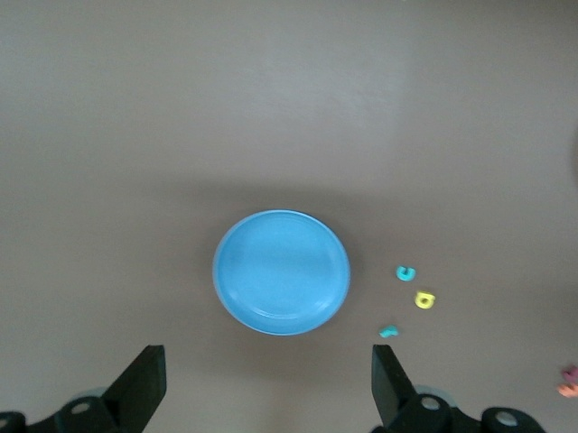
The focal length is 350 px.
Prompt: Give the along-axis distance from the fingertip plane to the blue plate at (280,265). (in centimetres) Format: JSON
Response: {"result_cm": 36.7}

